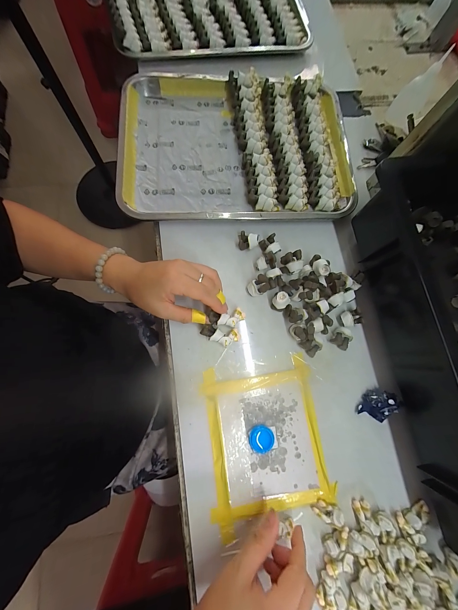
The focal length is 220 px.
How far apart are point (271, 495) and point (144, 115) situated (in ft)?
1.877

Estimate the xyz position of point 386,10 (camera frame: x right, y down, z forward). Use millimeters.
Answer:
(341, -637, 479)

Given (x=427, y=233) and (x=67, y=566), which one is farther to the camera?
(x=67, y=566)

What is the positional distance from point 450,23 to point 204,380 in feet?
2.629

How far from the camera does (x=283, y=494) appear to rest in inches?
10.30

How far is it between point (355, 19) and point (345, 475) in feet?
2.735

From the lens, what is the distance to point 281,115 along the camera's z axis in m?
0.349

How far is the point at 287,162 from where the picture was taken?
1.093ft

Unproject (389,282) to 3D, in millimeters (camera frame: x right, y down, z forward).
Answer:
(219, -30, 306)

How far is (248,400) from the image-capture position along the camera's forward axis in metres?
0.280

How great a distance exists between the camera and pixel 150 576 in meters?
0.499

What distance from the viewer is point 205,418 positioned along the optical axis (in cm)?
27.2

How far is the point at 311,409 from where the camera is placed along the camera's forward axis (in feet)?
0.931

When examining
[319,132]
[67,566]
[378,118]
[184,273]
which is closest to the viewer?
[184,273]

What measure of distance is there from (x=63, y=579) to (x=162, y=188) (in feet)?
4.534

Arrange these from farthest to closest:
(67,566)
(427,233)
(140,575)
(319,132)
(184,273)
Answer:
(67,566) > (140,575) > (319,132) > (427,233) > (184,273)

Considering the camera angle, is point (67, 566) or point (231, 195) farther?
point (67, 566)

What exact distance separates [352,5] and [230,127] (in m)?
0.455

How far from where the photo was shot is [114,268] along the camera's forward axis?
0.866 ft

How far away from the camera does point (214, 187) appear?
13.26 inches

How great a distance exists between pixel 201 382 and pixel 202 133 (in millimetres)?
383

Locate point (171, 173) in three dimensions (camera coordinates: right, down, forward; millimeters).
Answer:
(-88, -202, 339)

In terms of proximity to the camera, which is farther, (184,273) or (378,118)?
(378,118)
